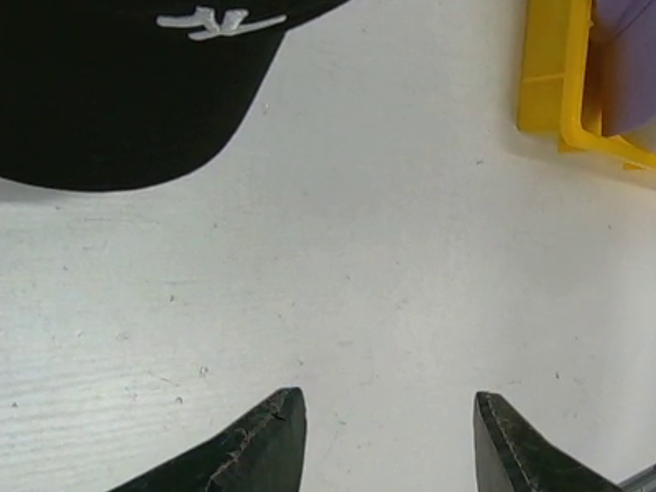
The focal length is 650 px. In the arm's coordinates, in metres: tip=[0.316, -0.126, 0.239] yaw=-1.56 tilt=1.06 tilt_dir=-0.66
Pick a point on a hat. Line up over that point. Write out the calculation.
Hat: pixel (86, 60)
Going straight down, the gripper lands at: (50, 326)
Offset right in the picture ~ -0.013 m (measured in the arm's xy plane; from this camera angle, the point appears right of the landing spot)
Offset up in the picture ~ 0.099 m
Picture right, in the arm's axes = (cos(yaw), sin(yaw)) = (cos(-1.56), sin(-1.56)) = (0.011, -1.000)
Picture up, in the arm's axes = (-sin(yaw), cos(yaw)) = (1.000, 0.011)
Move = offset right * picture right + offset up * picture up = -0.013 * (0.011, -1.000) + 0.099 * (1.000, 0.011) = (0.099, 0.014) m
Target = tip + move = (0.316, -0.126) + (0.099, 0.014) = (0.415, -0.112) m
Length of the move = sqrt(0.099**2 + 0.014**2) = 0.100 m
Lined up before moving (within 0.02 m)? 0.100 >= 0.02, so no
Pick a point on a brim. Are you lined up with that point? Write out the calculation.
Brim: pixel (645, 60)
Going straight down, the gripper lands at: (50, 326)
Offset right in the picture ~ 0.359 m
Offset up in the picture ~ 0.168 m
Picture right, in the arm's axes = (cos(yaw), sin(yaw)) = (cos(-1.56), sin(-1.56)) = (0.011, -1.000)
Picture up, in the arm's axes = (-sin(yaw), cos(yaw)) = (1.000, 0.011)
Move = offset right * picture right + offset up * picture up = 0.359 * (0.011, -1.000) + 0.168 * (1.000, 0.011) = (0.172, -0.357) m
Target = tip + move = (0.316, -0.126) + (0.172, -0.357) = (0.488, -0.483) m
Length of the move = sqrt(0.172**2 + (-0.357)**2) = 0.396 m
Lined up (within 0.02 m)? 0.396 >= 0.02, so no
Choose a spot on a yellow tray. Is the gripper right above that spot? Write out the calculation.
Yellow tray: pixel (561, 73)
Going straight down, the gripper lands at: (50, 326)
Offset right in the picture ~ 0.343 m
Offset up in the picture ~ 0.166 m
Picture right, in the arm's axes = (cos(yaw), sin(yaw)) = (cos(-1.56), sin(-1.56)) = (0.011, -1.000)
Picture up, in the arm's axes = (-sin(yaw), cos(yaw)) = (1.000, 0.011)
Move = offset right * picture right + offset up * picture up = 0.343 * (0.011, -1.000) + 0.166 * (1.000, 0.011) = (0.170, -0.341) m
Target = tip + move = (0.316, -0.126) + (0.170, -0.341) = (0.486, -0.467) m
Length of the move = sqrt(0.170**2 + (-0.341)**2) = 0.381 m
Lined up (within 0.02 m)? 0.381 >= 0.02, so no
